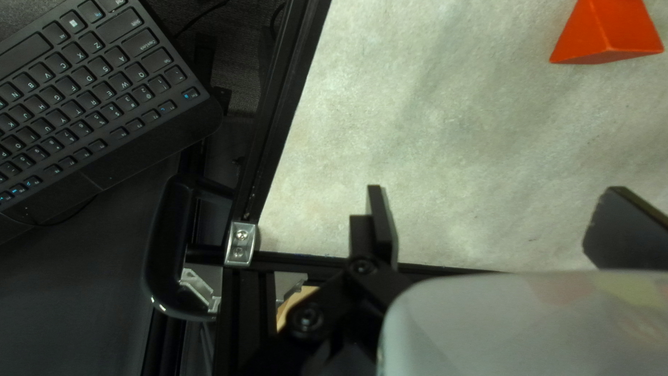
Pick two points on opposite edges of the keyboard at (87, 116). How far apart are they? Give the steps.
Real span ≈ 18.1 cm
Opposite edges: (37, 19), (120, 179)
Span in pixels = sqrt((120 - 37)^2 + (179 - 19)^2) = 180 px
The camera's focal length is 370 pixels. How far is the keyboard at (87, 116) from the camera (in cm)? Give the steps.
Depth = focal length * real span / span in pixels = 370 * 18.1 / 180 = 37.2 cm
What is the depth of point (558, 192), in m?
0.33
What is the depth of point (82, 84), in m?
0.35
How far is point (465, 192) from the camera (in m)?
0.31
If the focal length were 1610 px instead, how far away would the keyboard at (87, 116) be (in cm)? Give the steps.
Depth = focal length * real span / span in pixels = 1610 * 18.1 / 180 = 161.9 cm
